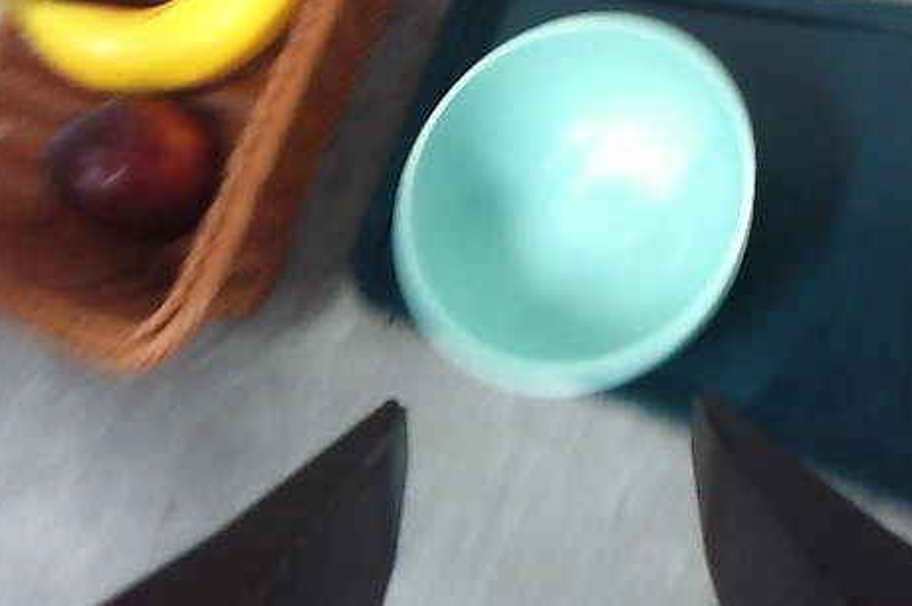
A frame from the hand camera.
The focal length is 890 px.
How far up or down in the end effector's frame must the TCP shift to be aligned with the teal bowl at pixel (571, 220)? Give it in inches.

It's 2.0 in down in the gripper's frame.

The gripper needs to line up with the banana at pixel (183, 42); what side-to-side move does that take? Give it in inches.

It's 6.2 in left.

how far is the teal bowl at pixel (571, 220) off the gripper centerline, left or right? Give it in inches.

Estimate: 0.4 in right.

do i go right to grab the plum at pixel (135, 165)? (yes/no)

no

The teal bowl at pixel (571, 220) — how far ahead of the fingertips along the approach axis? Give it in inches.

Roughly 8.1 in ahead of the tips.

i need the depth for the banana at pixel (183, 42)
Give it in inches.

Roughly 15.3 in.

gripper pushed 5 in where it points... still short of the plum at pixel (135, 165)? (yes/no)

yes

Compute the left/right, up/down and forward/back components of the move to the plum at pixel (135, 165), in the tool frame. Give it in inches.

The gripper should go 6.5 in left, 1.6 in down and 9.4 in forward.

